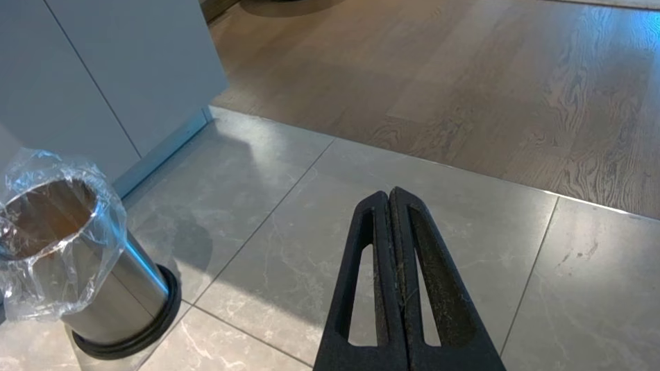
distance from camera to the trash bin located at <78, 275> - 0.69 m.
